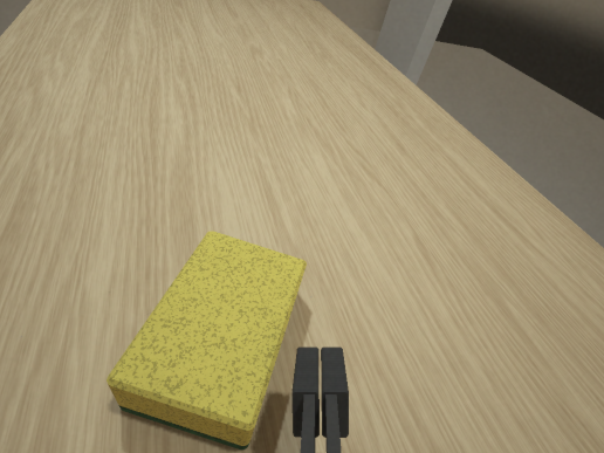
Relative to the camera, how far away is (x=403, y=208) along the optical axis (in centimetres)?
32.2

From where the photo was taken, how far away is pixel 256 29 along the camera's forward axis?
2.138 feet

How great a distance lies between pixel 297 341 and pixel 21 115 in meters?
0.319

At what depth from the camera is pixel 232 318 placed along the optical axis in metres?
0.166

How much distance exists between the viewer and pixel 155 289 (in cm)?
20.7

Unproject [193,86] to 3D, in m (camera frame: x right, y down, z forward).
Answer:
(-0.133, -0.172, 0.423)

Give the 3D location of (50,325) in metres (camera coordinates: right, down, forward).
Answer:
(-0.134, 0.053, 0.179)

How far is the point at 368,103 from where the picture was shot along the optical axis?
1.637 feet

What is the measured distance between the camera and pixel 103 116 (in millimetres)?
334

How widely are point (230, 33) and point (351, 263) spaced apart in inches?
20.84

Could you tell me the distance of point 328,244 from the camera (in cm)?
26.6

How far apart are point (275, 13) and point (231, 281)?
77.9 cm

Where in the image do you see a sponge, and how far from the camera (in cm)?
(212, 342), 15.5 cm

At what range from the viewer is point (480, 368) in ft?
0.690

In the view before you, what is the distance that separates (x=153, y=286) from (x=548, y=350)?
0.273 metres
